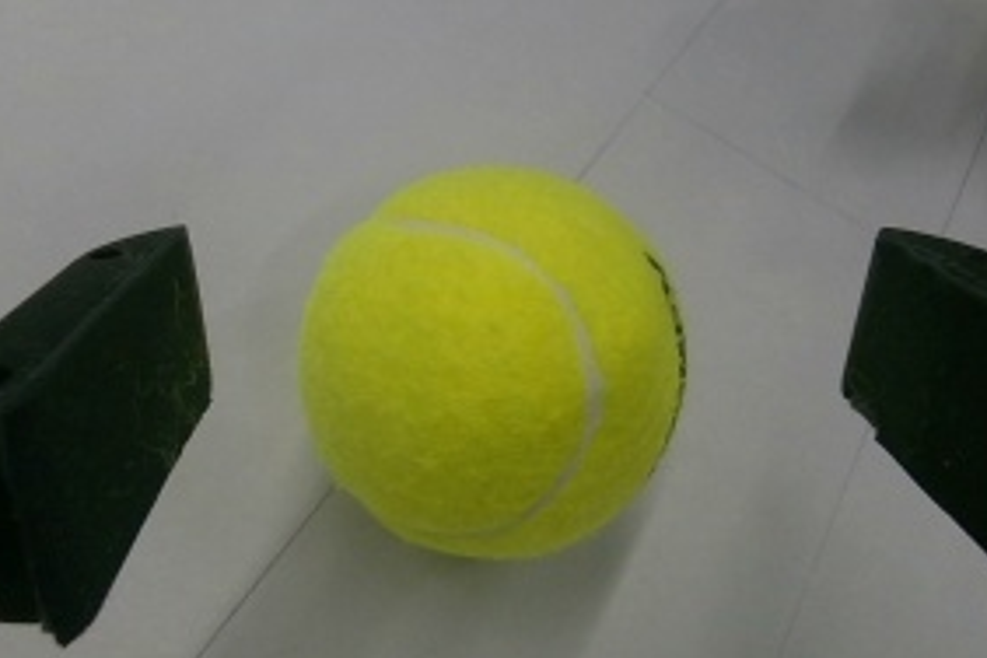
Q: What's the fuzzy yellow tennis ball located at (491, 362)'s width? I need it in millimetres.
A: Approx. 59mm
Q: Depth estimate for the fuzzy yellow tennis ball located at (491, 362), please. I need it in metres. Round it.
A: Approx. 0.10m
